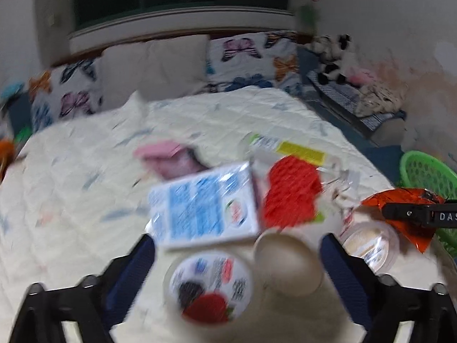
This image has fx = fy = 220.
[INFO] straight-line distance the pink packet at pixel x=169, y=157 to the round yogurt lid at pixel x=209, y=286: 12 cm.
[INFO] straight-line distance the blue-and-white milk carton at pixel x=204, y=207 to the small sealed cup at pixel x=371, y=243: 17 cm.
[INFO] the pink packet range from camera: 19 cm.
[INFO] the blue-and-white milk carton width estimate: 6 cm.
